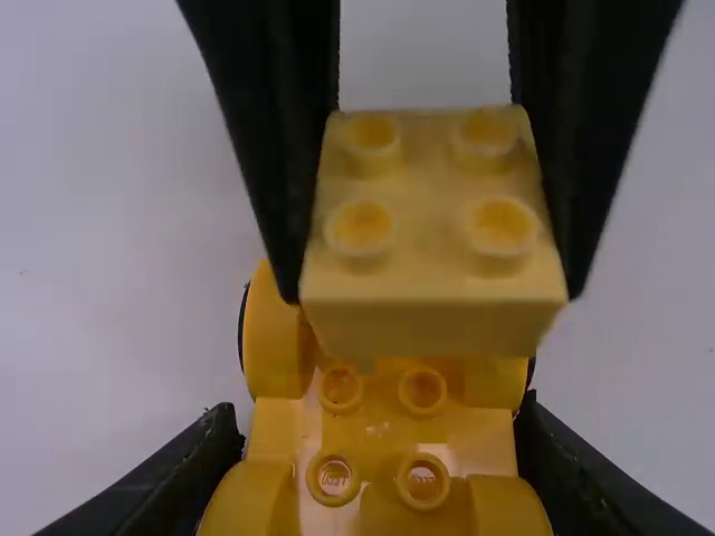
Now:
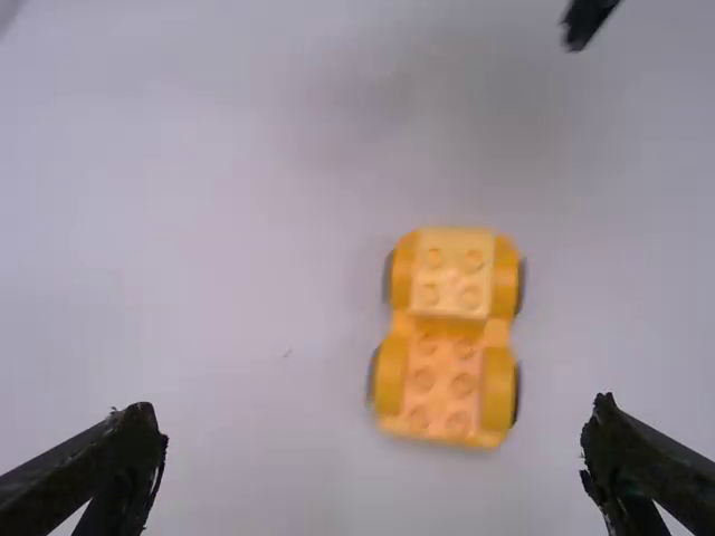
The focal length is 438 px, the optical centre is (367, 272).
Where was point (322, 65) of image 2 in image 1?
[84, 53]
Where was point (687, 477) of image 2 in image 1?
on the gripper
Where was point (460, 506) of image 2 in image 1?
out of view
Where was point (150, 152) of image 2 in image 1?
out of view
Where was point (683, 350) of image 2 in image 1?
out of view
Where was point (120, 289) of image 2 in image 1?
out of view
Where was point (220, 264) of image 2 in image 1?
out of view
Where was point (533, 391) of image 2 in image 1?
out of view
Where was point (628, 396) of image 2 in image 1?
out of view
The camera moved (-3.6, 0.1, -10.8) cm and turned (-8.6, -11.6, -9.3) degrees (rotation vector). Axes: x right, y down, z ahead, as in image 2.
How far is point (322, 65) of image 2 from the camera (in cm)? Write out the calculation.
Same point in image 1: (84, 53)
Lens distortion: small
Corrected for the turn = (84, 53) rotated by (8.6, 11.6, 9.3) degrees = (219, -46)
Parallax in y = -46 - 65 = -111 px
Pixels from centre = -46 - 272 = -318 px
Depth = (focal length · move down - pixels from centre · move ahead) / parallax = (438 · 0.1 - (-318) · (-10.8)) / (-111) = (43.8 - 3434.4) / (-111) = -3390.6 / (-111) = 30.5 cm
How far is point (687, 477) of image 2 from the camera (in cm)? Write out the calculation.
Same point in image 1: it moves with the camera, so can't triangulate
Estimated depth ≈ 6.5 cm
